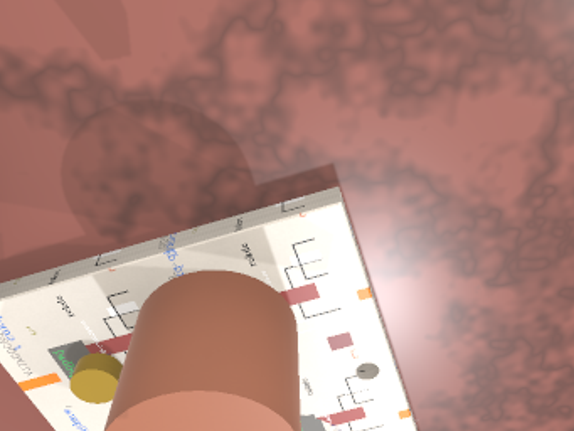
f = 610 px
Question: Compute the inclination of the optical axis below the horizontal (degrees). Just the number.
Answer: 58

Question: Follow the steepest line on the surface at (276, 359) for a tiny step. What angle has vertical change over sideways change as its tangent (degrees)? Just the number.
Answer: 90

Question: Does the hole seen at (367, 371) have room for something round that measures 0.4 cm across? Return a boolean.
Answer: true

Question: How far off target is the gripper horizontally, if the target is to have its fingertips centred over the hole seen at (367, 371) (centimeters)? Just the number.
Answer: 4.1

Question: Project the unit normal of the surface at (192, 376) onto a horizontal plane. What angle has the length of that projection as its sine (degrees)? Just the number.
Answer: 90

